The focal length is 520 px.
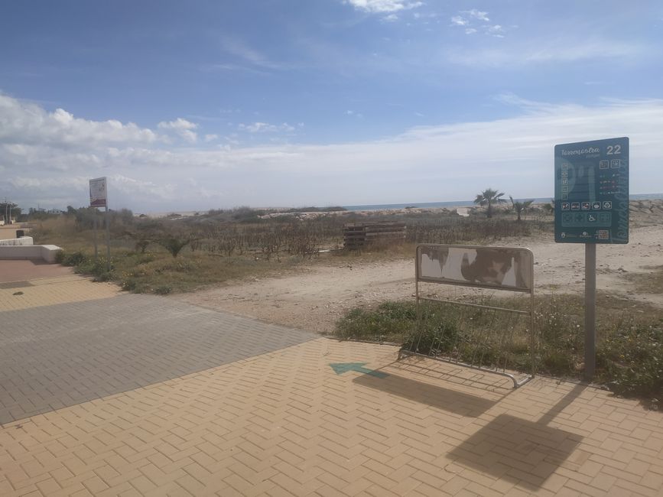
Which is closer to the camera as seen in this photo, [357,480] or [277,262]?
[357,480]

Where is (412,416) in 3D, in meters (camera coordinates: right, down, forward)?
(0.73, 1.52, 4.70)

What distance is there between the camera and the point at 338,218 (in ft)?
191

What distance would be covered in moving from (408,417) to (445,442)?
1.81 feet

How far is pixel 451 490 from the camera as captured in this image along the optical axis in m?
3.46

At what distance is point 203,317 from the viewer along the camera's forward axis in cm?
974

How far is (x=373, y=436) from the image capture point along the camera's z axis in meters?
4.31

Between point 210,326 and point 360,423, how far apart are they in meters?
4.98

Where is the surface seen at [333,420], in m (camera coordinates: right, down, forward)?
(0.02, 1.54, 4.65)

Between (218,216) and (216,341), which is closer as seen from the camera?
(216,341)

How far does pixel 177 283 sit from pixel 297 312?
5188 millimetres

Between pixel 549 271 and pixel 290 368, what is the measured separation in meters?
11.2

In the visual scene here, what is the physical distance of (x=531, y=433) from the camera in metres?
4.26

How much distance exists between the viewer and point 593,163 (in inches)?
199

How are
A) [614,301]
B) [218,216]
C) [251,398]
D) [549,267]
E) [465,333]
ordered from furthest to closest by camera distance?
[218,216]
[549,267]
[614,301]
[465,333]
[251,398]

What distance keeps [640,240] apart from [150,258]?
2324 centimetres

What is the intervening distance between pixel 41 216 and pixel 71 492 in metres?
52.5

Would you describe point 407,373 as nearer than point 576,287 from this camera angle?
Yes

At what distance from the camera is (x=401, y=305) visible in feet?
30.4

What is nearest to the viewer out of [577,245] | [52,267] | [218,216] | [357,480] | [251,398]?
[357,480]

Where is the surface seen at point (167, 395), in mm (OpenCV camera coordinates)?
(-1742, 1567, 5535)

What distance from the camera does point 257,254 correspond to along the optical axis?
21234 mm

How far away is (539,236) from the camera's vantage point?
30.0 metres
